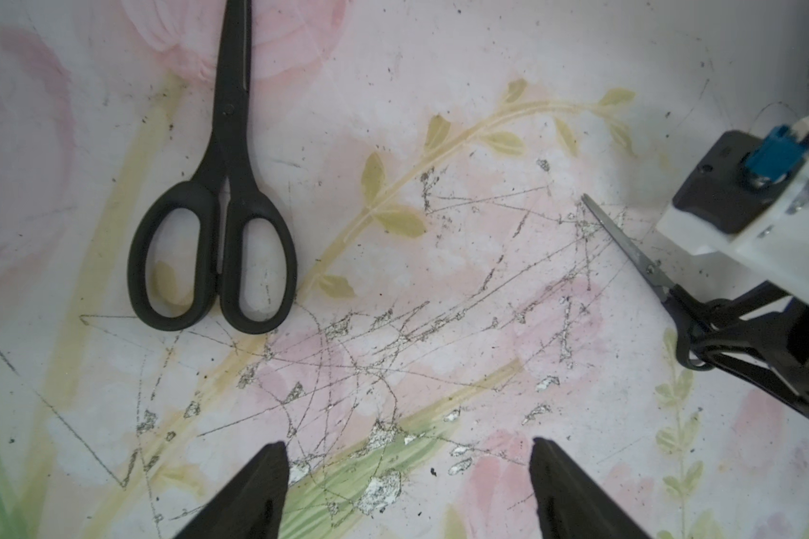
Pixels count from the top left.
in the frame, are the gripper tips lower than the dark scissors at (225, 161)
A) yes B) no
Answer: A) yes
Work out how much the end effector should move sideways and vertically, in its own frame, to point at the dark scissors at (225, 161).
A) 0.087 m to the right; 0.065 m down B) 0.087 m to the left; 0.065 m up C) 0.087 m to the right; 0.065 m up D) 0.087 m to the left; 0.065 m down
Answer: B) 0.087 m to the left; 0.065 m up
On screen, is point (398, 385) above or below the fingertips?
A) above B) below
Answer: A) above
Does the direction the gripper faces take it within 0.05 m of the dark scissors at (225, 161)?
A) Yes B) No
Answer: B) No
